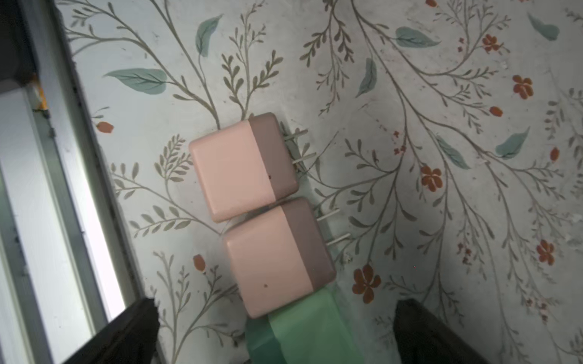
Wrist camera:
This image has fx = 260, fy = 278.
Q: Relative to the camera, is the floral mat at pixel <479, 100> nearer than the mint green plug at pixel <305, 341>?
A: no
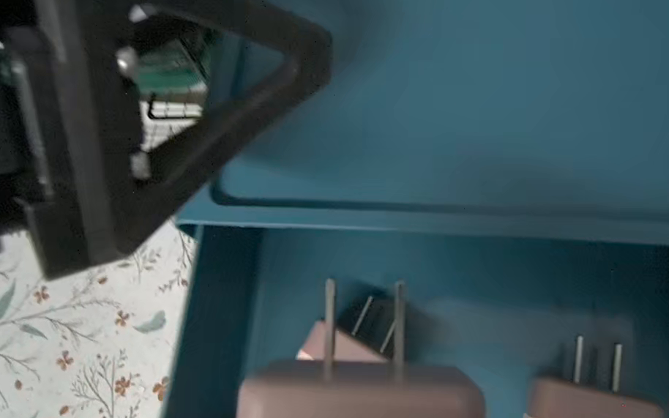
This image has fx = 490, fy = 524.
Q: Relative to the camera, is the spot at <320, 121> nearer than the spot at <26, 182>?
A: no
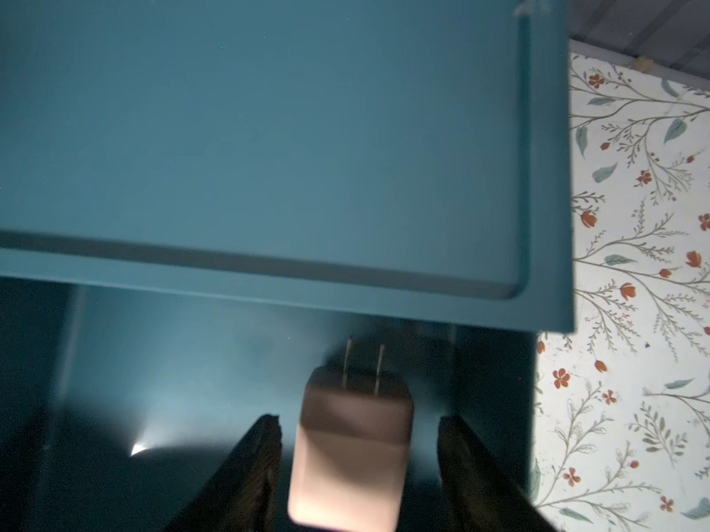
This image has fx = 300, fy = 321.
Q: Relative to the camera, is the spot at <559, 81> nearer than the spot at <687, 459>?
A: yes
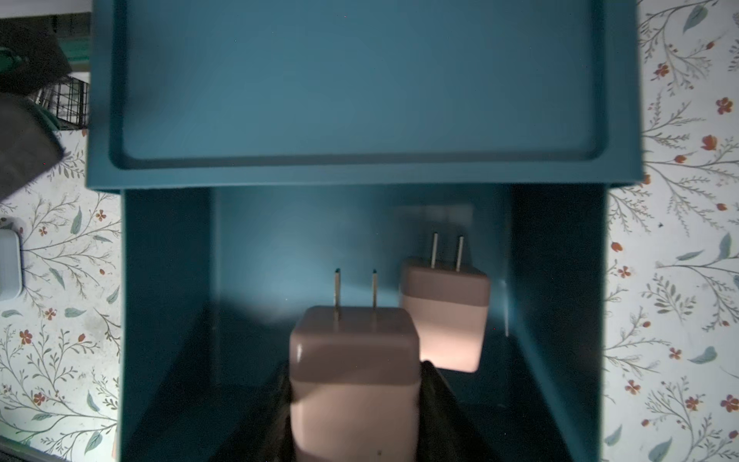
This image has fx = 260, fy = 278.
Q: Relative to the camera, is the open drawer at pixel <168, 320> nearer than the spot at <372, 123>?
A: no
